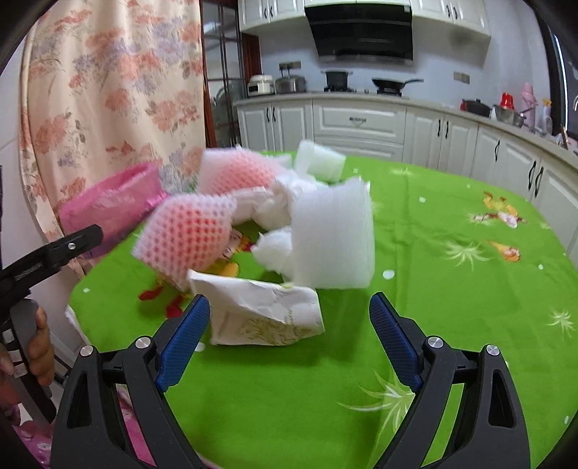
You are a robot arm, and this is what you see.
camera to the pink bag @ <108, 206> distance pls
265 millimeters
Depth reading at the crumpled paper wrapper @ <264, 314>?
139 millimeters
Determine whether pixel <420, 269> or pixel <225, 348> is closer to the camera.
Pixel <225, 348>
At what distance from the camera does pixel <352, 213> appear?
145 millimeters
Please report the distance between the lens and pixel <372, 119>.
1416 millimeters
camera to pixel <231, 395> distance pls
124 millimeters
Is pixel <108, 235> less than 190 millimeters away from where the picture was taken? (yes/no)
No
